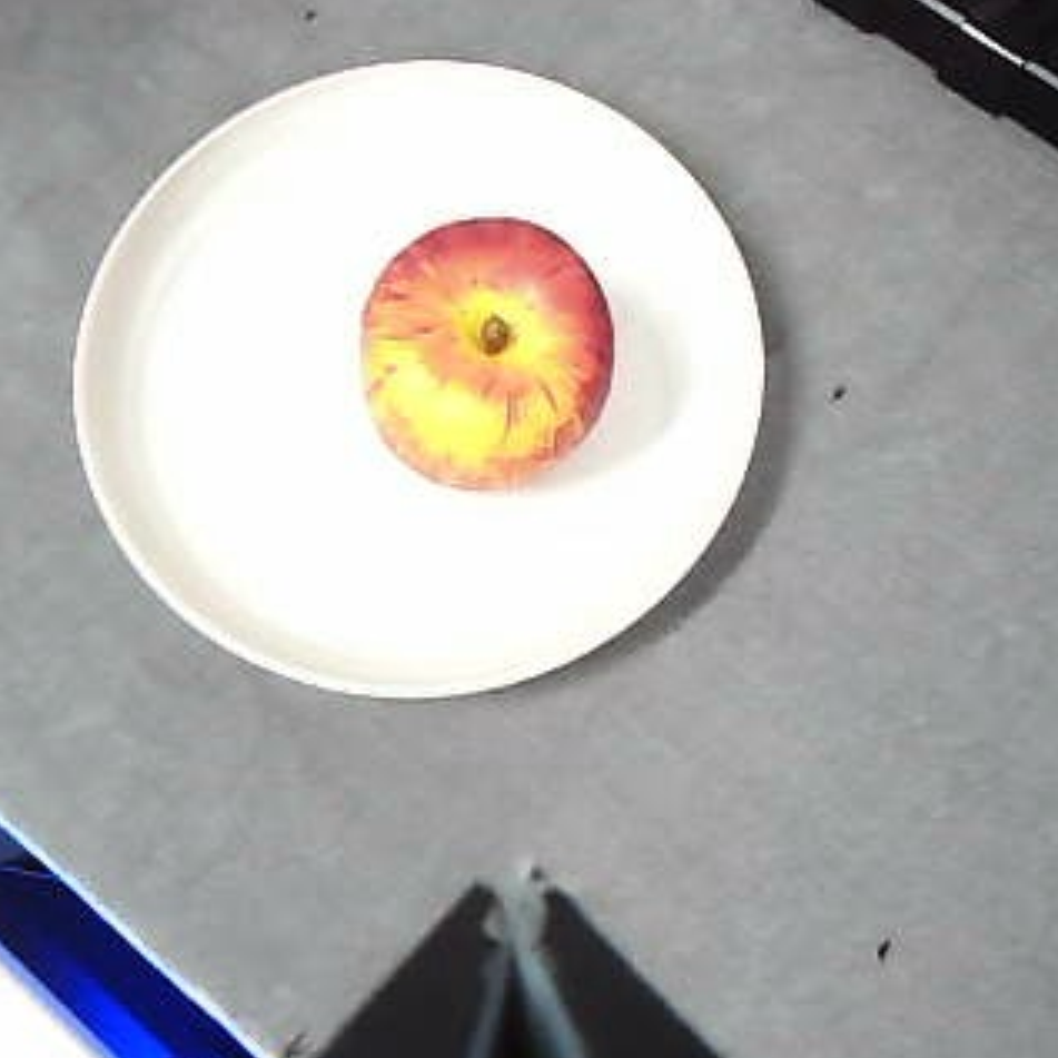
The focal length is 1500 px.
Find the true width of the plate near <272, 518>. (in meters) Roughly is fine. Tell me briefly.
For the plate near <272, 518>, the width is 0.20 m.
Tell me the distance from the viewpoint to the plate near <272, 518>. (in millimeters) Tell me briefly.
The plate near <272, 518> sits 447 mm from the camera.
